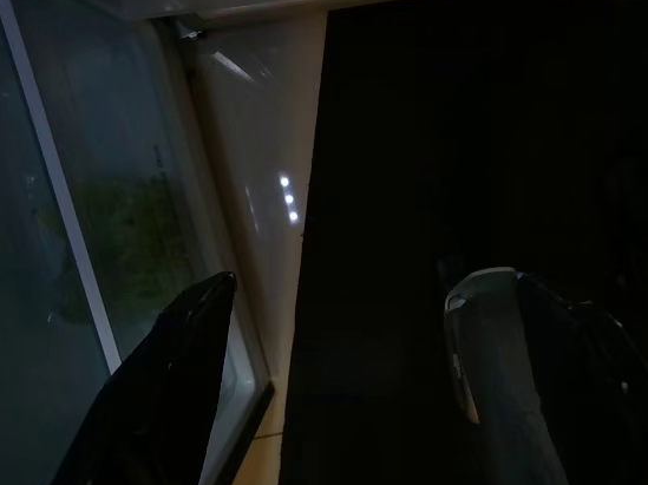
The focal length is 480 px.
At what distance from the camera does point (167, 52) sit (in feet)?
1.917

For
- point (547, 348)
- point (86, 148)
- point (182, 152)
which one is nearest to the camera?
point (547, 348)

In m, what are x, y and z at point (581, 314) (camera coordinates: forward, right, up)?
(0.083, 0.046, -0.013)

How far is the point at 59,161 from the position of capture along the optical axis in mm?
378

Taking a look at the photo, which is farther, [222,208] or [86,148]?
[222,208]

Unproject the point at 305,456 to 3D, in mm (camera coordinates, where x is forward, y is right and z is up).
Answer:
(679, -25, -297)

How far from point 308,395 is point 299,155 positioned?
0.331 metres

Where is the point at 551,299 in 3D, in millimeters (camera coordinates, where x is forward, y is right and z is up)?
(92, 45, -11)

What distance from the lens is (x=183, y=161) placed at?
0.583 metres

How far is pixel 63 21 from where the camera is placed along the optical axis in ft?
1.355

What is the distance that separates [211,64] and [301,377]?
1.447 ft

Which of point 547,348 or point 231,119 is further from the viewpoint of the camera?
point 231,119

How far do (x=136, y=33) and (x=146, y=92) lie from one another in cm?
6.6

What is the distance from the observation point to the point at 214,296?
99 millimetres

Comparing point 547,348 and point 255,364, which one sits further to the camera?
point 255,364

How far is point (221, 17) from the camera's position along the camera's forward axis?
59.3 centimetres

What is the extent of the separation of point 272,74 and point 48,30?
293 mm

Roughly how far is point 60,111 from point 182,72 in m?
0.262

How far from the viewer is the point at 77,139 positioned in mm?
406

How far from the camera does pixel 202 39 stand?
25.00 inches

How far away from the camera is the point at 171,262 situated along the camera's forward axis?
0.530 meters

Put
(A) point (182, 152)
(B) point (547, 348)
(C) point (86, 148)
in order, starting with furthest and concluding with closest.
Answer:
(A) point (182, 152) > (C) point (86, 148) > (B) point (547, 348)

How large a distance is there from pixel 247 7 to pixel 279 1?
0.039 m
